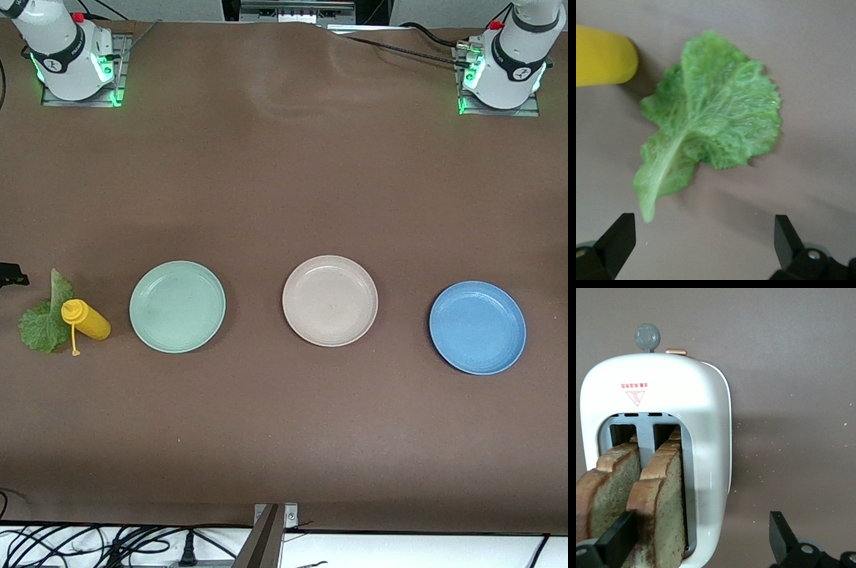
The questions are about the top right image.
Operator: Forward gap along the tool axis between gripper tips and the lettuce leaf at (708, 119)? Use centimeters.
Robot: 5
